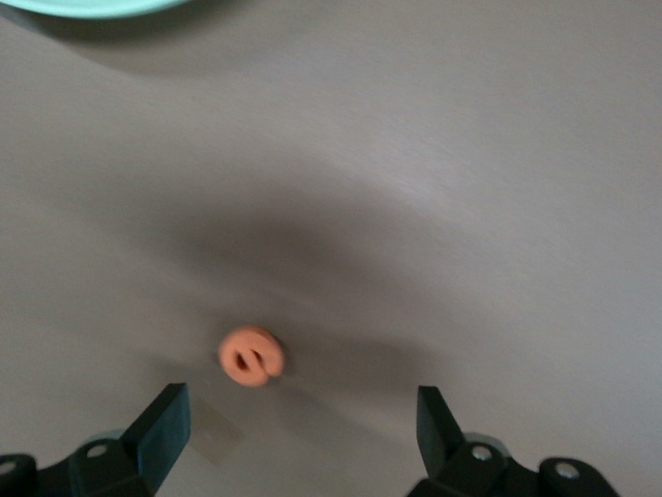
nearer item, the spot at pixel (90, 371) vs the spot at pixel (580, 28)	The spot at pixel (580, 28).
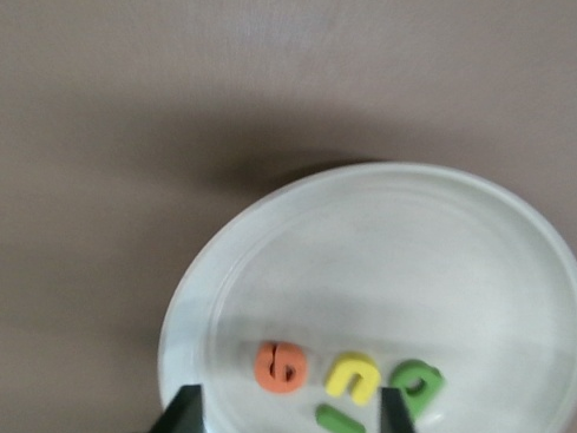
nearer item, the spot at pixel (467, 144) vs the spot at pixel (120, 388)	The spot at pixel (467, 144).
